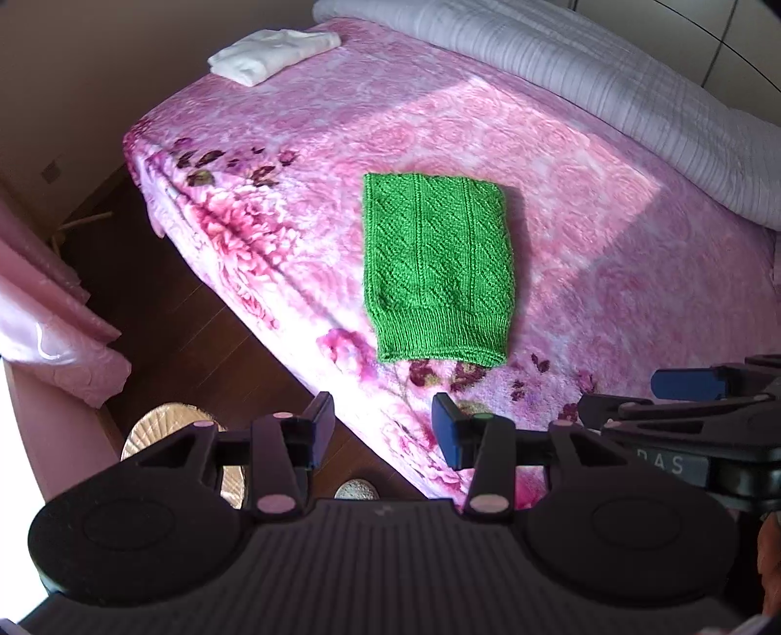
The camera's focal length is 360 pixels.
Question: What depth would a depth sensor at the camera report for the rolled grey-white duvet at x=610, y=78? [centimeters] Digits only.
Answer: 58.8

Question: Estimate depth: the pink floral bedspread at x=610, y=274. [centimeters] Digits only.
Answer: 49.2

Question: In the real world, how wide is the green knitted garment? [centimeters] Digits only.
Answer: 19.6

Question: Compare the depth of the green knitted garment and the folded white cloth; which is closer to the camera?
Answer: green knitted garment

